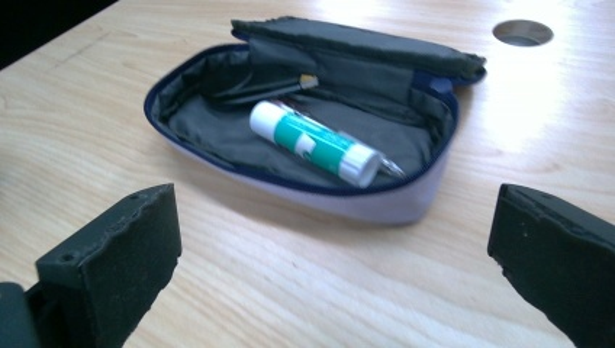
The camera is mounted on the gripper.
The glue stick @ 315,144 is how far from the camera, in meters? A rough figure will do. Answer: 0.20 meters
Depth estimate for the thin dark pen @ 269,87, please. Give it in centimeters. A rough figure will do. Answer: 27 centimeters
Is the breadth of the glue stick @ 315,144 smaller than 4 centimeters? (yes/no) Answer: yes
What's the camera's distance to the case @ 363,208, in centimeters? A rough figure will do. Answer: 18 centimeters
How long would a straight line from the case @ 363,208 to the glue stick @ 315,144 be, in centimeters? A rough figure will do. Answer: 5 centimeters
